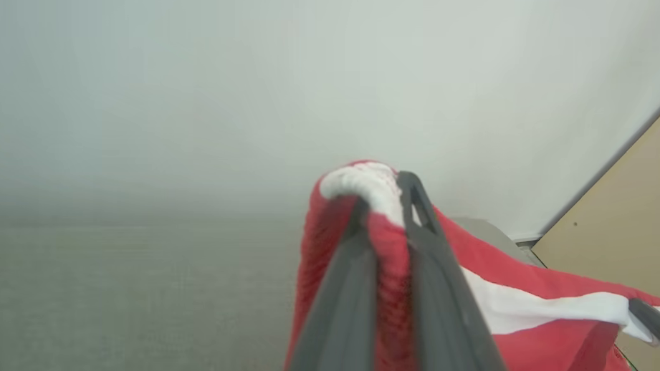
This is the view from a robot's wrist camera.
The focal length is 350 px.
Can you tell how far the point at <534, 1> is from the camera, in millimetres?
roughly 514 millimetres
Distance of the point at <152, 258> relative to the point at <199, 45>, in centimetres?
roughly 23.6 centimetres
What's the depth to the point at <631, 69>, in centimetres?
roughly 70.4 centimetres
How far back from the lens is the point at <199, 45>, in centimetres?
roughly 40.3 centimetres
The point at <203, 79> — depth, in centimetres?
roughly 42.9 centimetres
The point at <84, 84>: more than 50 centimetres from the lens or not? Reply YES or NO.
NO
